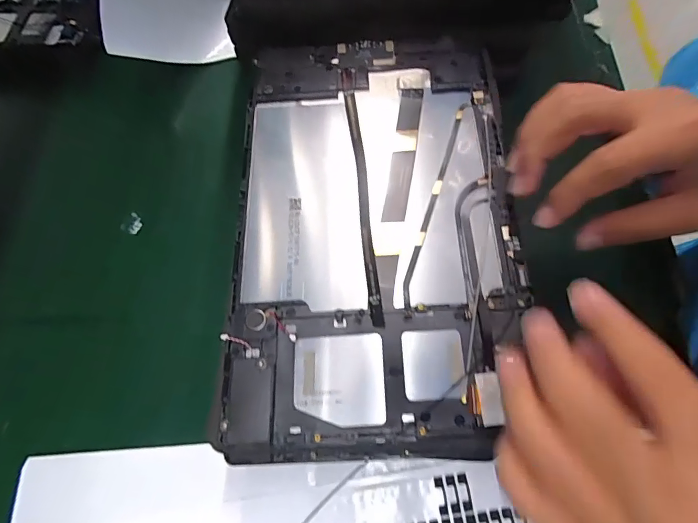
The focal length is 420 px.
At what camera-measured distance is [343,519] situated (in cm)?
24.5

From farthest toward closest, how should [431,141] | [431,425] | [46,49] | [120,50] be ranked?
[46,49] → [120,50] → [431,141] → [431,425]

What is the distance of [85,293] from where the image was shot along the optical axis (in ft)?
1.406

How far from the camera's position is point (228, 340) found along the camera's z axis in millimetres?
208

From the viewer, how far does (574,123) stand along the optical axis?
174 millimetres

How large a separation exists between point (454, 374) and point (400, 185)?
0.105 m

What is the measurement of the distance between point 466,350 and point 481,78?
16.8cm

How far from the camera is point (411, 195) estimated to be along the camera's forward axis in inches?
9.07

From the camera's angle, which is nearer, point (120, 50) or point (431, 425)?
point (431, 425)

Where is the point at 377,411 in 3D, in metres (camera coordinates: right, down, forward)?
(0.014, 0.069, 0.191)

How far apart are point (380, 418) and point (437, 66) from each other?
0.695 ft

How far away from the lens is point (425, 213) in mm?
226

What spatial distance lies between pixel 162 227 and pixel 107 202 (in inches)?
3.81

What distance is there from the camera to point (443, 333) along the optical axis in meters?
0.201

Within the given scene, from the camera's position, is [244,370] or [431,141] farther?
[431,141]

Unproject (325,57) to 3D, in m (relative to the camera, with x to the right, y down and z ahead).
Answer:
(-0.014, -0.131, 0.273)

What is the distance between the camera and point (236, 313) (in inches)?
8.36

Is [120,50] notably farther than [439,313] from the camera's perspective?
Yes

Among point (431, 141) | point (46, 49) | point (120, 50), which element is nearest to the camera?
point (431, 141)

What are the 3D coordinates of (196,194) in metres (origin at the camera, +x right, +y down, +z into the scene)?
(-0.133, -0.059, 0.381)

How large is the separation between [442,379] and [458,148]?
131 millimetres

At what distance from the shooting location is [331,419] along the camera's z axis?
19.1cm

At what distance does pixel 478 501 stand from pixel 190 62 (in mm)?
406
